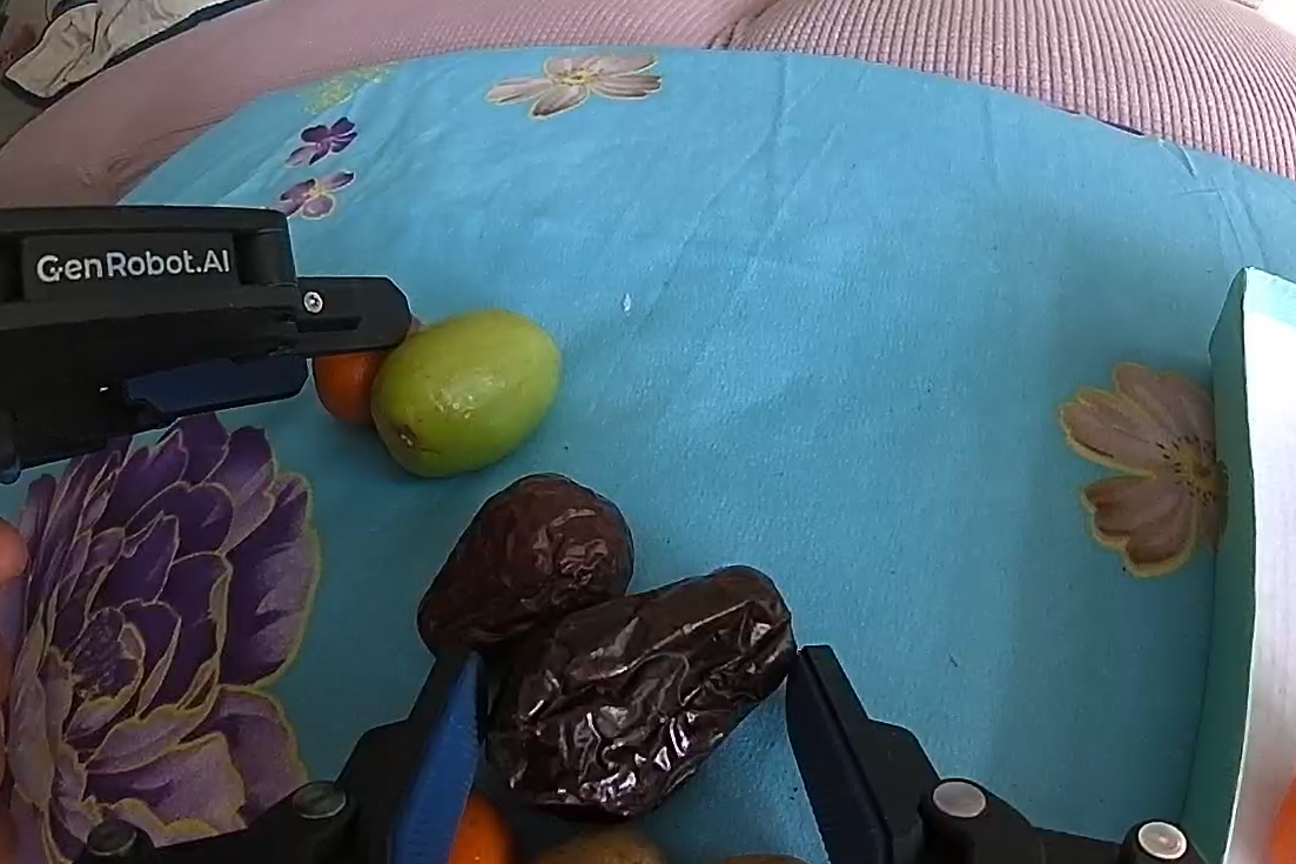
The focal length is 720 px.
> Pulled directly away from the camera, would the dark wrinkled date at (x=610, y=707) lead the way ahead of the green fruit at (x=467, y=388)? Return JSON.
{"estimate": "no"}
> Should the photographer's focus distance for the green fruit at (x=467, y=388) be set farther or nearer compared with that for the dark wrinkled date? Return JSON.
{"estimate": "farther"}
